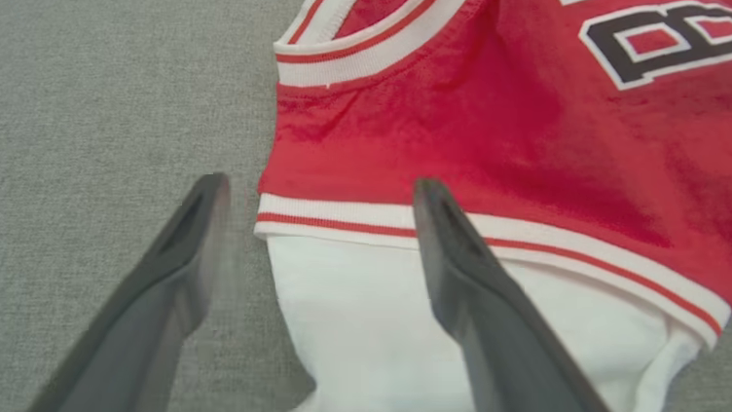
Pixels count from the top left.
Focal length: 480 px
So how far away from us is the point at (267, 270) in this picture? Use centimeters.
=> 17.2 cm
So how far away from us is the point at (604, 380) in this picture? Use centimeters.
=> 15.1 cm
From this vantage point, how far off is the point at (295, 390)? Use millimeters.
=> 155 mm
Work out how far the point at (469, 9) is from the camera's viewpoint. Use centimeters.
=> 18.2 cm
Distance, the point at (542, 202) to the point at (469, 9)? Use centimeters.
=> 7.7 cm
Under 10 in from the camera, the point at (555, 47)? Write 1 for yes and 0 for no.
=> 1
